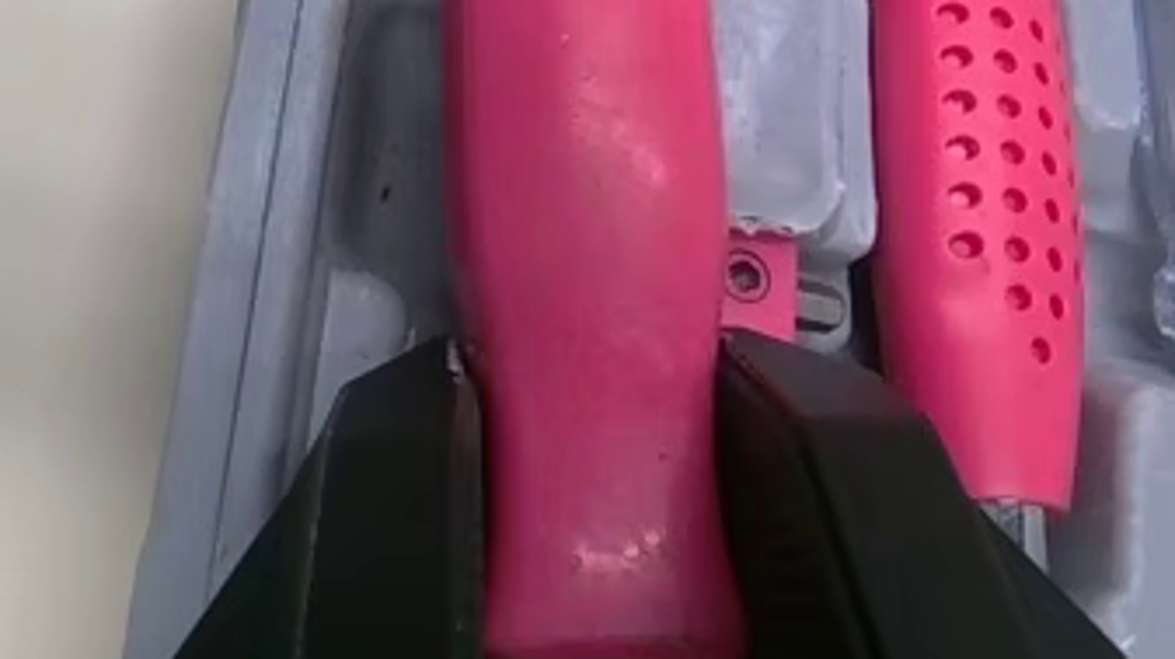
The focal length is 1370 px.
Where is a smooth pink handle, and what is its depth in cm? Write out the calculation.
Location: (573, 106)
Edge pixels: (446, 133), (715, 120)
Size in pixels = √((715 - 446)² + (133 - 120)²) = 269 px
Actual size ≈ 1.9 cm
Distance = focal length × actual size / size in pixels = 1370 × 1.9 / 269 = 9.7 cm
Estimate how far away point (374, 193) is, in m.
0.121
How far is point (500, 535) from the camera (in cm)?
8.7
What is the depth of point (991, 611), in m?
0.064
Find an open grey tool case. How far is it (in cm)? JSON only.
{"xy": [301, 1], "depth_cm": 10.6}
